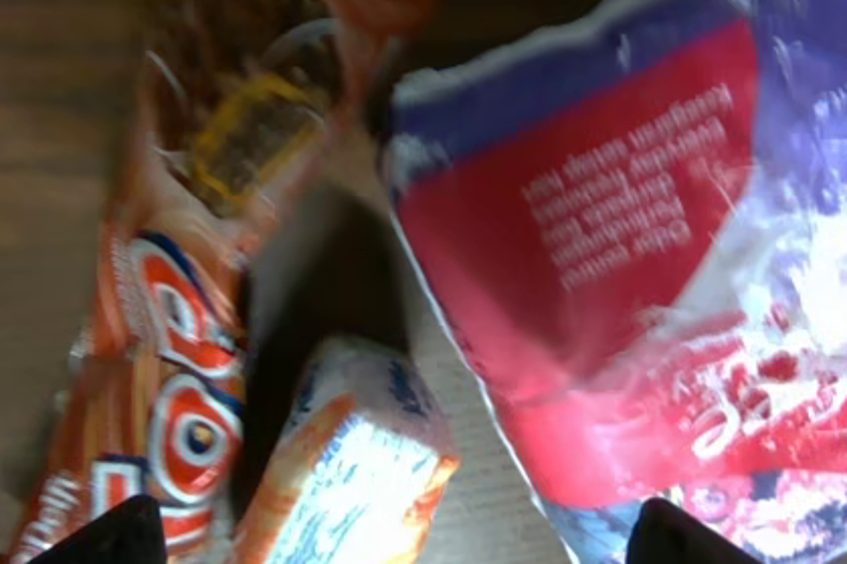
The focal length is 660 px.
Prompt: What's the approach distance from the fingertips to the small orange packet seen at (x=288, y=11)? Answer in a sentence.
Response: The axial distance from the jaws to the small orange packet seen at (x=288, y=11) is 68 millimetres.

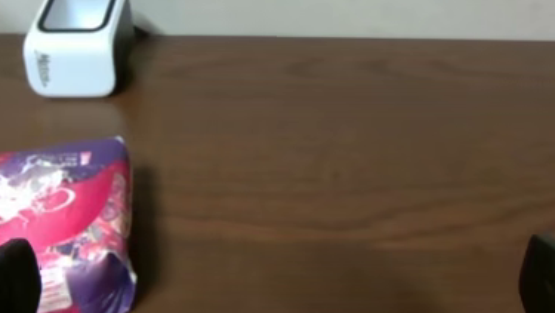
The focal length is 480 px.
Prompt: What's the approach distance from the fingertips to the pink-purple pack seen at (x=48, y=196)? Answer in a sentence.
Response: The axial distance from the jaws to the pink-purple pack seen at (x=48, y=196) is 154 millimetres.

